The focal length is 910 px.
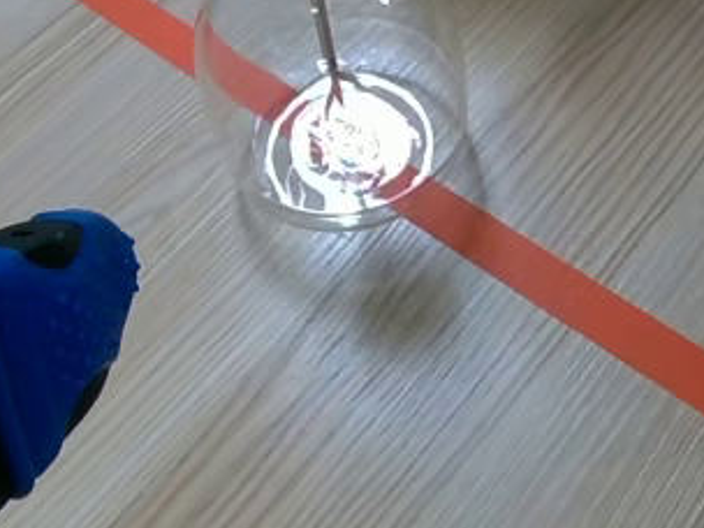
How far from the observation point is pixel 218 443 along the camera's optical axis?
314 millimetres

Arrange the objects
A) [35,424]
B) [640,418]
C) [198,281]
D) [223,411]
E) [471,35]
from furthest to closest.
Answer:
[471,35] → [198,281] → [223,411] → [640,418] → [35,424]

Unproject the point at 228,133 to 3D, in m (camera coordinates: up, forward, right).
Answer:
(0.045, 0.316, -0.042)

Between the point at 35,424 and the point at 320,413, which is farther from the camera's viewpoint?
the point at 320,413

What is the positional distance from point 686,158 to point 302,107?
14.9cm

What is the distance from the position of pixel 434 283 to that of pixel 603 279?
6.0 centimetres

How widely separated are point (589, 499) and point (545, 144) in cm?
13.7

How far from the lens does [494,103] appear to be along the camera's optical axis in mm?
364

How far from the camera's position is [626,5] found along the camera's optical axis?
1.236 feet

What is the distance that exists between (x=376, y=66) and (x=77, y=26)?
0.612 ft

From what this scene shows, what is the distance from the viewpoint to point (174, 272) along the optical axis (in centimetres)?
34.7

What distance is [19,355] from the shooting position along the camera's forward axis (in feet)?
0.309

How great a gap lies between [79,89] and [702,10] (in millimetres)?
268

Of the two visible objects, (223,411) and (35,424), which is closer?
(35,424)

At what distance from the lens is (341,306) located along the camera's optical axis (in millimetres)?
330

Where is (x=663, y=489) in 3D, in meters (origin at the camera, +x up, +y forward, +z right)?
(-0.071, 0.283, 0.098)

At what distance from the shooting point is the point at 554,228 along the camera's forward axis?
1.090 feet

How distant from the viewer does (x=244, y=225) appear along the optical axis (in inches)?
13.86

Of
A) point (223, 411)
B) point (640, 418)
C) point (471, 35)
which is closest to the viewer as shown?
point (640, 418)

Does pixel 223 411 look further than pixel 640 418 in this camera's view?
Yes

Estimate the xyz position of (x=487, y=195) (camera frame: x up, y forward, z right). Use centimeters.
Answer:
(2.6, 34.3, 5.2)

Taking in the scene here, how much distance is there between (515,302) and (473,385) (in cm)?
3.4

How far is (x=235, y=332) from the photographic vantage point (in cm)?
33.2
